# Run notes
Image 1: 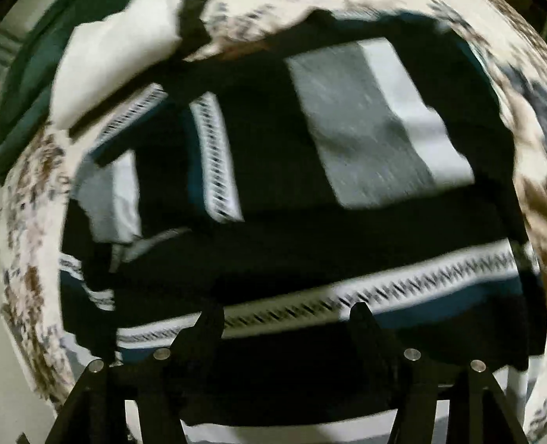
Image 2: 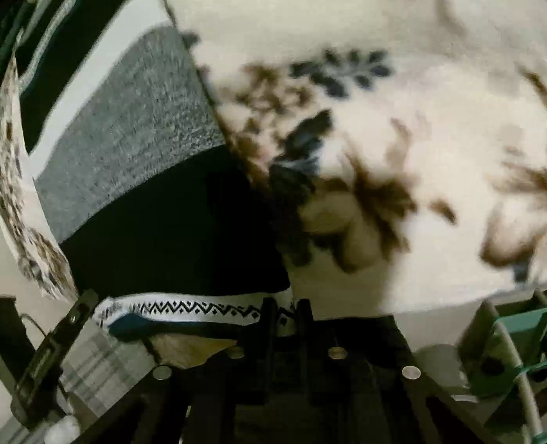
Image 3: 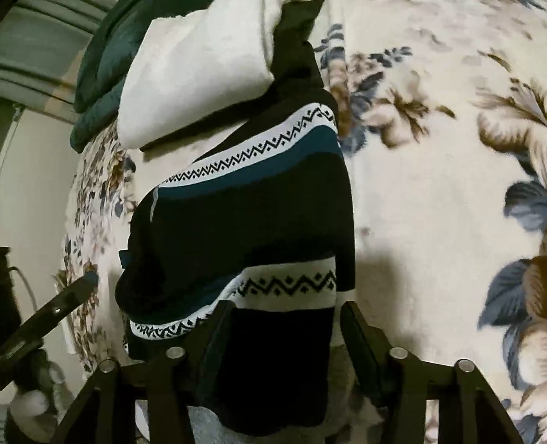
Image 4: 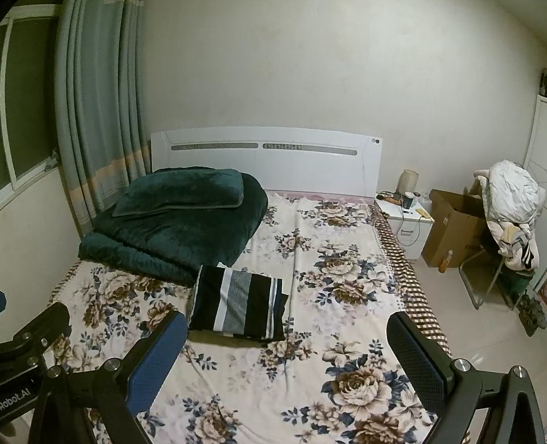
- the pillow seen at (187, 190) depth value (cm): 120.7
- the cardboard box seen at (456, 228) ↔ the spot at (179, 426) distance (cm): 205.0
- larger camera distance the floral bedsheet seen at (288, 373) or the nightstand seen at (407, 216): nightstand
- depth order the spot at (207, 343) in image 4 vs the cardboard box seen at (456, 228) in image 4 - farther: cardboard box seen at (456, 228) in image 4
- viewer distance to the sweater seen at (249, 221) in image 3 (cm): 15.5
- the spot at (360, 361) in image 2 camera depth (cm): 6.4
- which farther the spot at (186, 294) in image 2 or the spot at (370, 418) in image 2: spot at (186, 294) in image 2
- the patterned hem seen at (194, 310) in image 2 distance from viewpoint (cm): 16.7
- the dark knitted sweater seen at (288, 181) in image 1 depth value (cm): 19.2
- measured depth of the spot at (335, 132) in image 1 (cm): 18.8
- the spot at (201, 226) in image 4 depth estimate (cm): 109.1
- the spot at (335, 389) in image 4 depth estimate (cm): 60.8
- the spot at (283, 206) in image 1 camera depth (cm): 19.0
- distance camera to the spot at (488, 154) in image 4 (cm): 150.9
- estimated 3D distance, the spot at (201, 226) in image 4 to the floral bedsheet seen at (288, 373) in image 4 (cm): 72.9
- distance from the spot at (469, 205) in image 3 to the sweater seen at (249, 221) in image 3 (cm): 15.0
